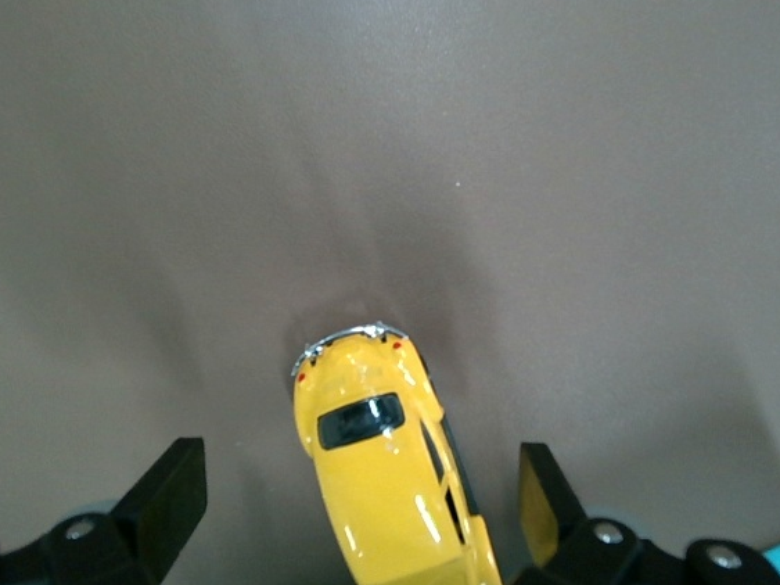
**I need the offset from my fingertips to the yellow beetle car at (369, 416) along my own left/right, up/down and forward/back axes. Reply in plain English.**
Measured from the fingertips in the gripper frame, the yellow beetle car lies 0.001 meters to the right, 0.015 meters up and 0.006 meters back.

